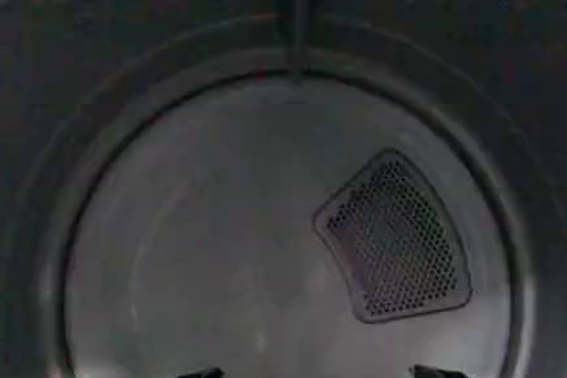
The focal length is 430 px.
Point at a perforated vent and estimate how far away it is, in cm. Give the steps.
Location: (396, 237)
Edges: (358, 173), (426, 313)
Size in pixels = √((426 − 358)² + (313 − 173)²) = 156 px
Actual size ≈ 19.4 cm
Depth = focal length × actual size ÷ size in pixels = 430 × 19.4 ÷ 156 = 53.5 cm
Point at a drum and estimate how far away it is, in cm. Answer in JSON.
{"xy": [214, 273], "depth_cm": 54.5}
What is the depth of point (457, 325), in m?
0.528
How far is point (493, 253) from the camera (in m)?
0.515
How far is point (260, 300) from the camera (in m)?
0.544
